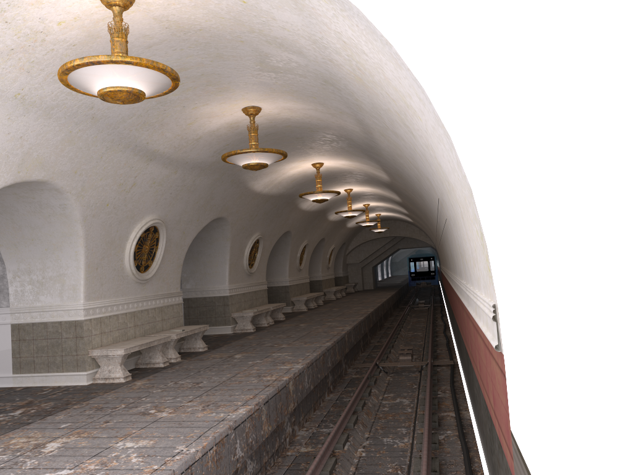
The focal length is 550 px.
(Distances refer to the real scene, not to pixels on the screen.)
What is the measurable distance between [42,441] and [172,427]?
125cm

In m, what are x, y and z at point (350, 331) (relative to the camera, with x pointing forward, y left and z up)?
(13.36, -0.84, -2.30)

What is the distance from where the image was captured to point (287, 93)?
7540 millimetres

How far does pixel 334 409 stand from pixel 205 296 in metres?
5.76

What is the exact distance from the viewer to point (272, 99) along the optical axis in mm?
7931

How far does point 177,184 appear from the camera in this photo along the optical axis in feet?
32.7

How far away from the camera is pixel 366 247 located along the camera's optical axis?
33.0 metres

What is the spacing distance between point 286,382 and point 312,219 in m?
13.0

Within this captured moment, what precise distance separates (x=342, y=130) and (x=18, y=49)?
509 centimetres

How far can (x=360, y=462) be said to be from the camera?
737 cm

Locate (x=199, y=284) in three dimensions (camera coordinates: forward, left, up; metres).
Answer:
(14.38, 3.07, -1.24)

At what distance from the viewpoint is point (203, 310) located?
14.3 metres

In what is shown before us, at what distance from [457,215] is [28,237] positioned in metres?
6.58

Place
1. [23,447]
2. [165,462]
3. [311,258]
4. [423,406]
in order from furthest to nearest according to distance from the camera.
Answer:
[311,258]
[423,406]
[23,447]
[165,462]

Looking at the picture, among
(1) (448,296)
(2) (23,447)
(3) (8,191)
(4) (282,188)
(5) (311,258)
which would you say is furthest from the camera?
(5) (311,258)

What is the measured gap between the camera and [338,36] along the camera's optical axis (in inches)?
166

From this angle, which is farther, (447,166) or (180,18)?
(180,18)

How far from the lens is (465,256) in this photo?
17.1 ft

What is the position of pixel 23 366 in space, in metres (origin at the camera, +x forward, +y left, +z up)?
(8.50, 4.54, -2.00)

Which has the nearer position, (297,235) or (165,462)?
(165,462)

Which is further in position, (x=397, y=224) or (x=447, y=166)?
(x=397, y=224)

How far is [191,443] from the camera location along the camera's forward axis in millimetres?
4973

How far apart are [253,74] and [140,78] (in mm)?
2462
